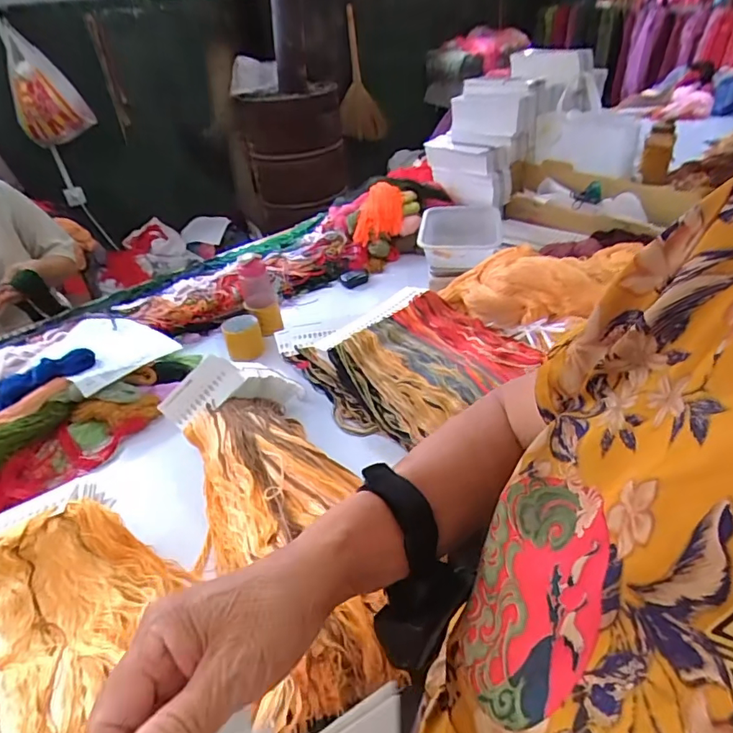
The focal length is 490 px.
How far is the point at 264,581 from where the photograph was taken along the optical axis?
0.758 feet

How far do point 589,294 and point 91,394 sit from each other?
1.033 m

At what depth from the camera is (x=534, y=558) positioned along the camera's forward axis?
240 mm

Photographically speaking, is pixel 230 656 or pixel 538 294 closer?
pixel 230 656

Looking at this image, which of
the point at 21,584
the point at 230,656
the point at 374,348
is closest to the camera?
the point at 230,656

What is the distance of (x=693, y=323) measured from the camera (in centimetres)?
21.9

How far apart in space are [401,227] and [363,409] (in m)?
0.809

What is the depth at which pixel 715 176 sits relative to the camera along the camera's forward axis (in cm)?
168.1

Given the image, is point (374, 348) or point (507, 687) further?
point (374, 348)

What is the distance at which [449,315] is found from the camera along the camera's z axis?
1061 mm

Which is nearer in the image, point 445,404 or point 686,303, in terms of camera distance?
point 686,303

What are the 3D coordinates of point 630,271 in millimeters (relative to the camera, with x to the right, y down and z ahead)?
(138, -50, 258)

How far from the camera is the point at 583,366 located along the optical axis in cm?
28.3

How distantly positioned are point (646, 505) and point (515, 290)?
94.4 centimetres

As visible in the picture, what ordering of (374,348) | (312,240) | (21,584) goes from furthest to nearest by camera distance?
(312,240)
(374,348)
(21,584)

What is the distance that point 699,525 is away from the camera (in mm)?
161

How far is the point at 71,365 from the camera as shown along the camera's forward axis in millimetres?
971

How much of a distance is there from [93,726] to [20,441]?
88.0 cm

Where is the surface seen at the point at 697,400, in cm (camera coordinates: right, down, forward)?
(13.5, 1.4, 20.1)

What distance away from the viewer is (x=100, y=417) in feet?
3.166

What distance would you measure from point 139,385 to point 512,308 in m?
0.831

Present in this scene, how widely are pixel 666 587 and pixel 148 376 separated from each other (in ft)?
3.447

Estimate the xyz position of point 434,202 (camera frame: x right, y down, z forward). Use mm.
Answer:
(219, -528, 1588)
